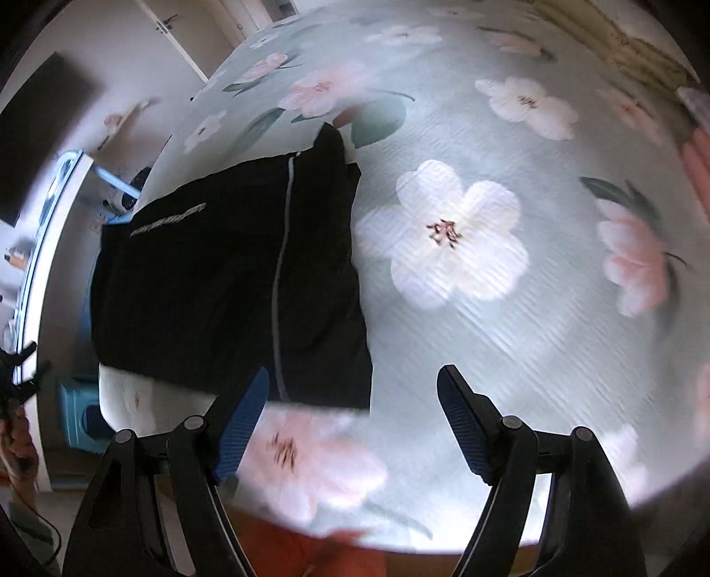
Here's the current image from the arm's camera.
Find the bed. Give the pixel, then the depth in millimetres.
(510,311), 240 mm
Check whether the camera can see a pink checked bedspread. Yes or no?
No.
